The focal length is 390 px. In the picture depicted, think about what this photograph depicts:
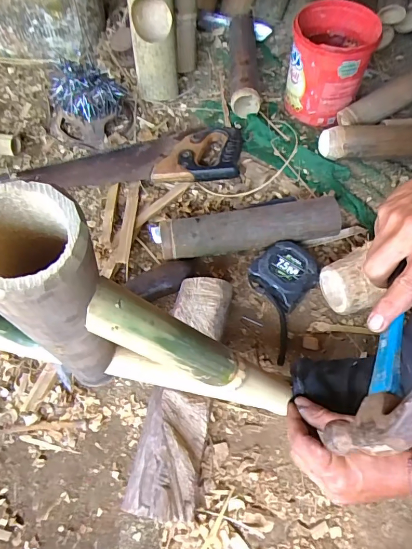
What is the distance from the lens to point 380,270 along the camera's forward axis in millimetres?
334

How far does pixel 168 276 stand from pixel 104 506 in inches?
11.05

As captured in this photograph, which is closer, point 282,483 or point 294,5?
point 282,483

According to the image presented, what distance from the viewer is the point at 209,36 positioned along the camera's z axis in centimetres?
85.6

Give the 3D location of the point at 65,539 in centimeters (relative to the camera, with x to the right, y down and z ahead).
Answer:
(-14.7, 27.9, 42.1)

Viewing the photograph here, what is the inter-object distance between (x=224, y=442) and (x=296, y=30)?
0.626m

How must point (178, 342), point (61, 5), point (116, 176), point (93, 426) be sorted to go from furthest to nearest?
1. point (61, 5)
2. point (116, 176)
3. point (93, 426)
4. point (178, 342)

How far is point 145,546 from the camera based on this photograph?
41.7 cm

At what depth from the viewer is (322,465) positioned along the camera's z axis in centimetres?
34.4

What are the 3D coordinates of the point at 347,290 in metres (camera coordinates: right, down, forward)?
(0.180, 0.020, 0.497)

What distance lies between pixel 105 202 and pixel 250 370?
40.5cm

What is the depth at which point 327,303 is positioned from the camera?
0.557 meters

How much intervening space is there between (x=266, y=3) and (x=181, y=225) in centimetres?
61.3

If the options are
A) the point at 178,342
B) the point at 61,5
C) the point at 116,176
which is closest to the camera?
the point at 178,342

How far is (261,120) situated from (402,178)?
261 mm

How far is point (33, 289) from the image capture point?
0.531 feet

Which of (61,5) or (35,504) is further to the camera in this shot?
(61,5)

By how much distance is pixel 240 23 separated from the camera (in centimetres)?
77.2

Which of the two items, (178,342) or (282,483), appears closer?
(178,342)

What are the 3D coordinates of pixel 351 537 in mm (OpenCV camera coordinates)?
(156, 282, 424)

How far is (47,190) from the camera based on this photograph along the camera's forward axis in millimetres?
178

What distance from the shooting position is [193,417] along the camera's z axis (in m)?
0.443

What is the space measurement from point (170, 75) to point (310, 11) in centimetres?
26.4
